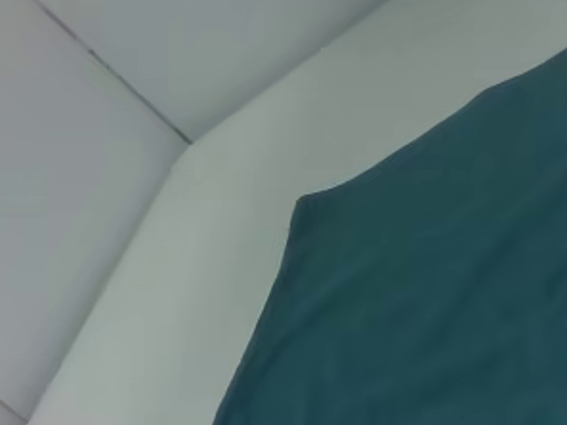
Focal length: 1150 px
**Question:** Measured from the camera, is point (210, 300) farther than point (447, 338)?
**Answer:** Yes.

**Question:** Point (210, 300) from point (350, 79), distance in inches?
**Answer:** 9.6

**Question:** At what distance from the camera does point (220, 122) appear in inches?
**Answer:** 49.4

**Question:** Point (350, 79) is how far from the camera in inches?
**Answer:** 39.6

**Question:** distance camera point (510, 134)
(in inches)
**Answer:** 27.1

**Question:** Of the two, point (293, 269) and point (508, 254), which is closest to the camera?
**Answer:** point (508, 254)

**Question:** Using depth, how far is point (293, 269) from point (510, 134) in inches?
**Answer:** 7.5

